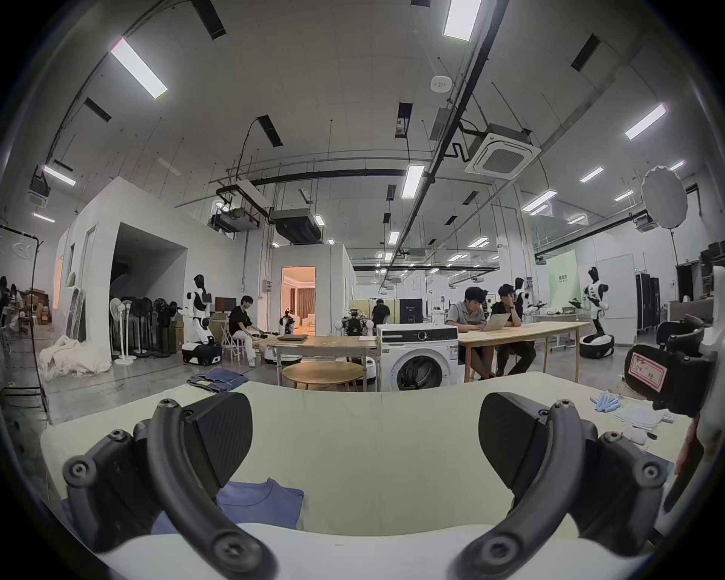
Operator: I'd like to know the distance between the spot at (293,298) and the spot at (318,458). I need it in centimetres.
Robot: 672.7
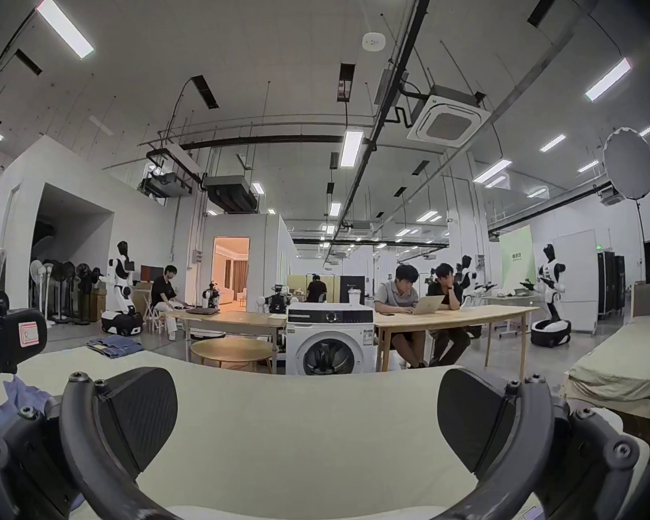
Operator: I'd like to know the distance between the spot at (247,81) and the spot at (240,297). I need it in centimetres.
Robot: 580.7
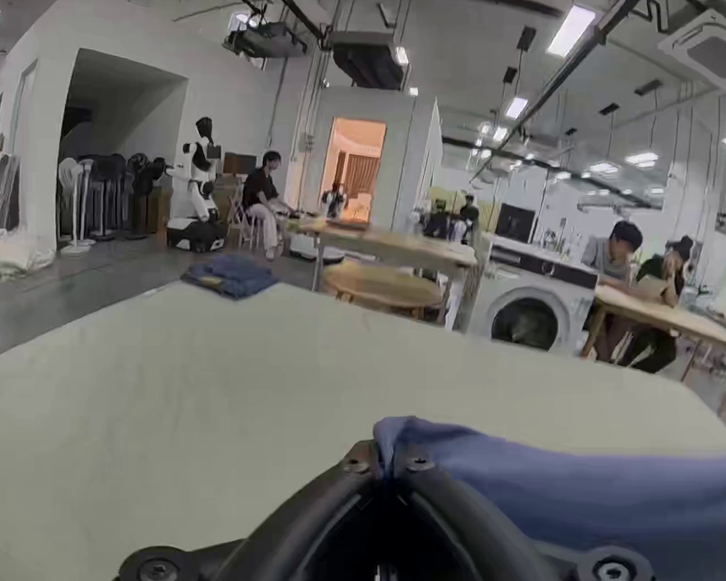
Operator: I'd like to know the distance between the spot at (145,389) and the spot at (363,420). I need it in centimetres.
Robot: 39.9
